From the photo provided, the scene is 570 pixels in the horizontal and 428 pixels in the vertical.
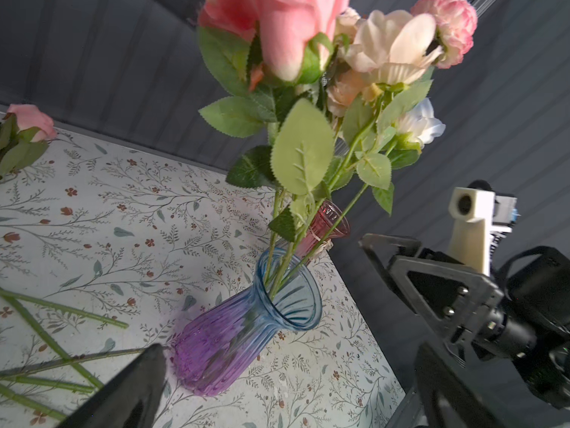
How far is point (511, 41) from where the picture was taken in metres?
0.672

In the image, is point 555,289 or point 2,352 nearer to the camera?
point 555,289

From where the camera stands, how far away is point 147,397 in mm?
84

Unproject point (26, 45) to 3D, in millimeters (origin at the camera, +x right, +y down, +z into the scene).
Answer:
(-417, -254, 417)

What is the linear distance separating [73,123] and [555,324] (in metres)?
0.812

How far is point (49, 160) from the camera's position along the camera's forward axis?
1.430 feet

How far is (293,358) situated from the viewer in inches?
20.68

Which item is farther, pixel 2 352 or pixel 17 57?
pixel 17 57

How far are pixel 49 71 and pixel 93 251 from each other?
1.046 feet

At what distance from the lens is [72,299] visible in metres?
0.343

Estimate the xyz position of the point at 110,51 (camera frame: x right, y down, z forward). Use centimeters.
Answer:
(-31.8, -27.7, 46.8)

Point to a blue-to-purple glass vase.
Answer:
(241, 338)

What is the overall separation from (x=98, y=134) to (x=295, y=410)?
25.26 inches

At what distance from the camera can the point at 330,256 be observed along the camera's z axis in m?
0.974

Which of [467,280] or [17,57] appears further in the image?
[17,57]

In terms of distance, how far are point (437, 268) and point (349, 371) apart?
0.502 m

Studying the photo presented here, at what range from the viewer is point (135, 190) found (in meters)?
0.515

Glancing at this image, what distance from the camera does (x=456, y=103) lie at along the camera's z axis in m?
0.745
